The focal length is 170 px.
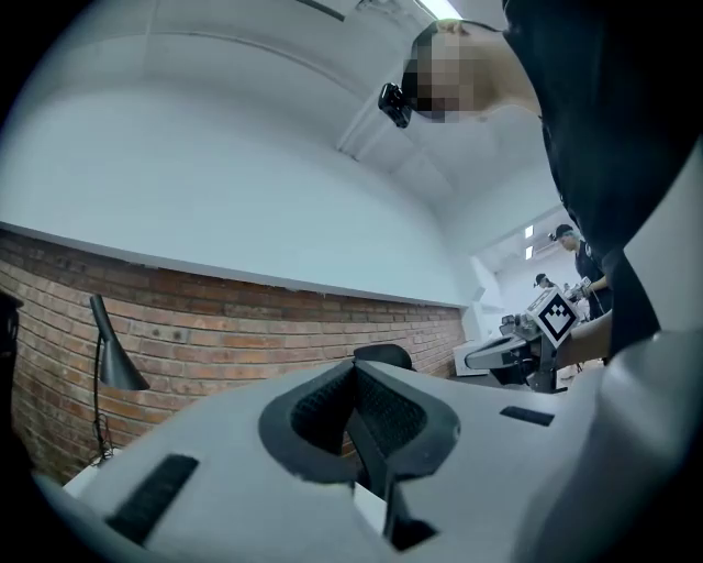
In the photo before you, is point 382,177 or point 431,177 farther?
point 431,177

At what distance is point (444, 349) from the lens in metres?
1.389

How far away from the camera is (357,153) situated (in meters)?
1.438

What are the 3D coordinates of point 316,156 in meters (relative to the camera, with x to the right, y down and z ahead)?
(-0.267, -0.933, 1.043)

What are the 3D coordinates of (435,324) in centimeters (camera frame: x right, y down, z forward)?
(77.3, 40.4, 142.2)

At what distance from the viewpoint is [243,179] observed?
24.50 inches

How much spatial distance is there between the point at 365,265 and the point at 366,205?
1.823 ft

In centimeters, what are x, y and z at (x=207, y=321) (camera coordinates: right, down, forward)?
(-53.9, 14.8, 48.5)

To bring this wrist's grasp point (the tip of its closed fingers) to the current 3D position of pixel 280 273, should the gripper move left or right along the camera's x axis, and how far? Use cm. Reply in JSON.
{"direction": "left", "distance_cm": 28.3}

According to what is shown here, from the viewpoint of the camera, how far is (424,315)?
53.46 inches

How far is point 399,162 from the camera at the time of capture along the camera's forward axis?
5.810ft

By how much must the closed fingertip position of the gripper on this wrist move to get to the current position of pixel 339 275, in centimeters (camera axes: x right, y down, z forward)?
(-6.8, -8.3, 66.3)

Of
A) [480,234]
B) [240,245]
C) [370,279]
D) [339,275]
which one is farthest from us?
[480,234]

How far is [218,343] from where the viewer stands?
0.485 meters

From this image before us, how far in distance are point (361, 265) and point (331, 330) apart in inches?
14.87

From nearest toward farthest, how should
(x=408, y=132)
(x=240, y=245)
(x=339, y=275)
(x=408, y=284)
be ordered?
1. (x=240, y=245)
2. (x=339, y=275)
3. (x=408, y=284)
4. (x=408, y=132)

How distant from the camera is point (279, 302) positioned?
68.9cm

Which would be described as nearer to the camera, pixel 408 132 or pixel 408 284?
pixel 408 284

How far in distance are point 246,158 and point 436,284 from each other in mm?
1661

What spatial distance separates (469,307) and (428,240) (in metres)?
1.017

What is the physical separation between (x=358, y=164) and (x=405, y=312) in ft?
4.706

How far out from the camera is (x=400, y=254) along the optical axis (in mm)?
1185

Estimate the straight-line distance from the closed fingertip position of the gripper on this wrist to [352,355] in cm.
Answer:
77.0

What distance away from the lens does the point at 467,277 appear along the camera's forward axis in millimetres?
1913

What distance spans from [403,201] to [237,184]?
63.41 inches

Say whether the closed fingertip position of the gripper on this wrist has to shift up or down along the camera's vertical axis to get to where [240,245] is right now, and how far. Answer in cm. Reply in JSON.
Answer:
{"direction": "up", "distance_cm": 18.6}

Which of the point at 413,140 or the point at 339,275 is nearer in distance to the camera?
the point at 339,275
